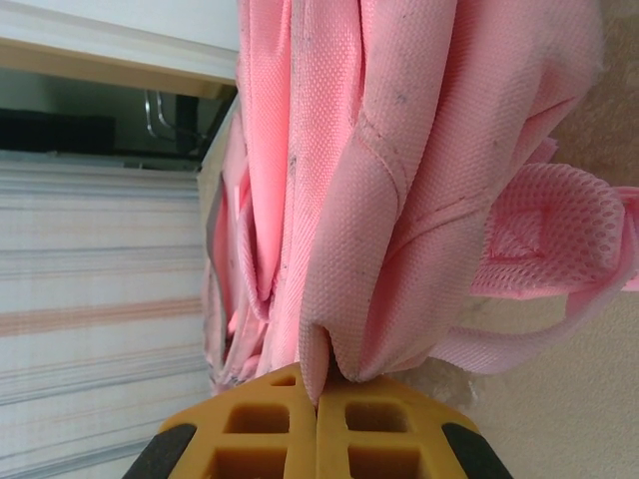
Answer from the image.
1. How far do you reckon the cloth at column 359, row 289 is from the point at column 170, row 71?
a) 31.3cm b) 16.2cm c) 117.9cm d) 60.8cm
d
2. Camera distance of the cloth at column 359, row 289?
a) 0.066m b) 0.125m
a
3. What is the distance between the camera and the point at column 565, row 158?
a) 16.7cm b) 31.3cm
a
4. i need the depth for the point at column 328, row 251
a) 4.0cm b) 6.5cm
b
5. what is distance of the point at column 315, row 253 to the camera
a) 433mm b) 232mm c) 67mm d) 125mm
c
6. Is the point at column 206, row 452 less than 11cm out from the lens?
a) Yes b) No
a
